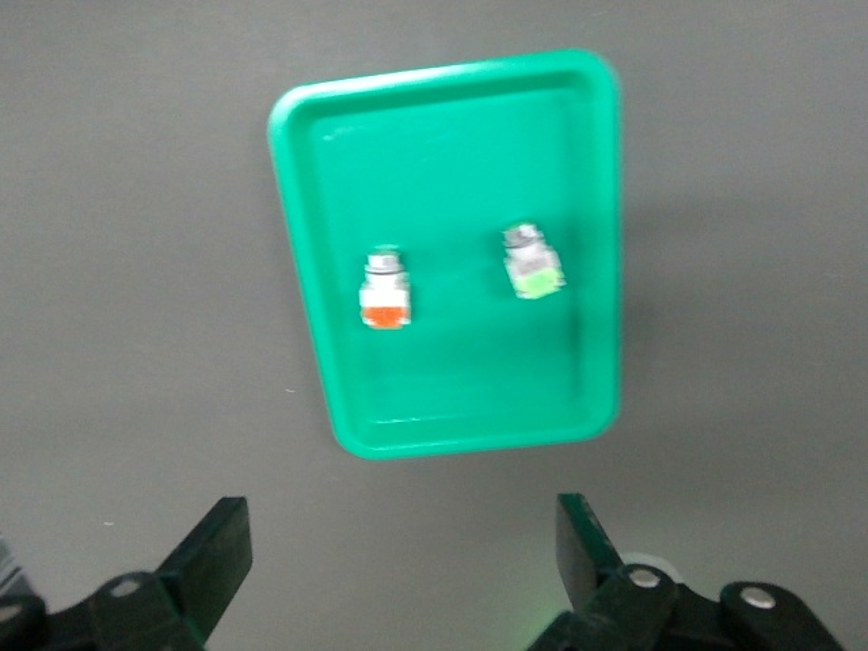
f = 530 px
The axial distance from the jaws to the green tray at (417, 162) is 0.286m.
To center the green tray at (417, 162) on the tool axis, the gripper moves 0.008m left and 0.178m up.
